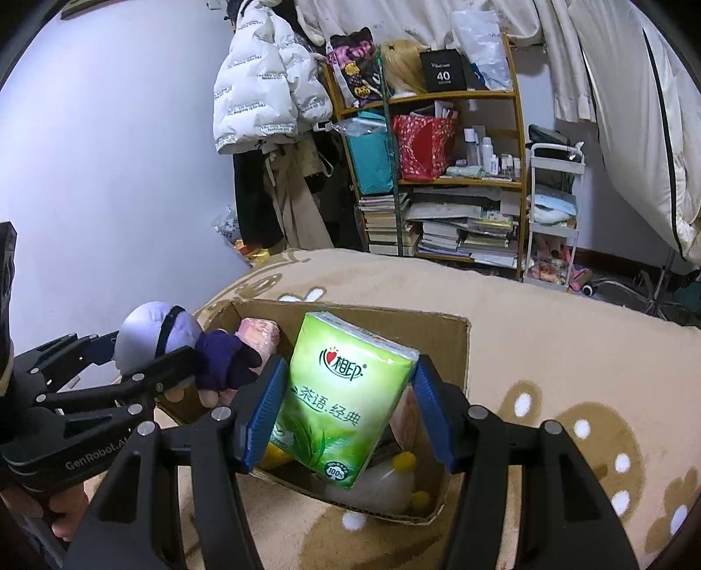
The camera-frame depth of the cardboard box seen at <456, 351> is 20.2 cm.
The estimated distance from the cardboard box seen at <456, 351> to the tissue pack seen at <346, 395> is 13.1 cm.
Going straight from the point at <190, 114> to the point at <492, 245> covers 144.4 cm.
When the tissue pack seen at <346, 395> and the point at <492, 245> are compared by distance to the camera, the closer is the tissue pack seen at <346, 395>.
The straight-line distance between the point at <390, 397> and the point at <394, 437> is 7.2 cm.
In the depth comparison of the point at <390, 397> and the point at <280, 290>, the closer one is the point at <390, 397>.
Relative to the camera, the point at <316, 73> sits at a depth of 76.3 cm.
